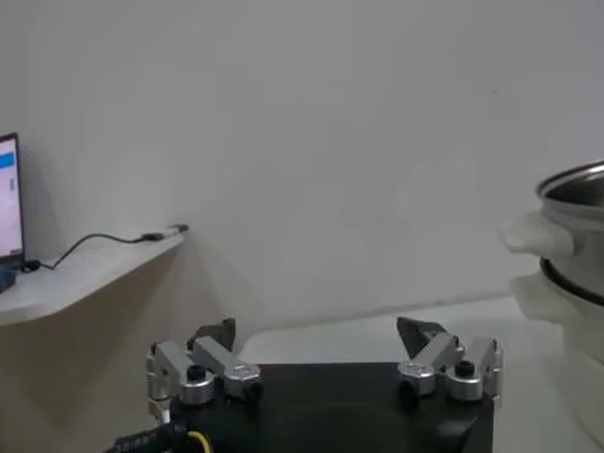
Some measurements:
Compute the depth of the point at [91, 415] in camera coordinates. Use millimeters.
~890 millimeters.

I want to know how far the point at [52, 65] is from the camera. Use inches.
~29.1 inches.

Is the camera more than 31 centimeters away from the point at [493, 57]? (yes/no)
Yes.

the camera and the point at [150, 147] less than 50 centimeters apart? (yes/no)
No.

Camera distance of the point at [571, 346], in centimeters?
~36.0 centimeters.

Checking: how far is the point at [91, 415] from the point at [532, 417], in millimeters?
~890 millimeters.

